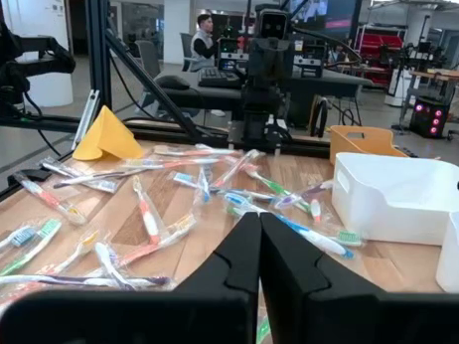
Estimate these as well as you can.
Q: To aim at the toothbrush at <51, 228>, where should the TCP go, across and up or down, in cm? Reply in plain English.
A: In its own frame, the gripper should go toward the toothbrush at <51, 228> by 22.5 cm to the left and 14.4 cm down.
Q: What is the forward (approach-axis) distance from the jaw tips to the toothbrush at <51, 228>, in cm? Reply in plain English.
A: Ignoring sideways offset, the toothbrush at <51, 228> is ahead of the fingertips along the tool axis by 24.0 cm.
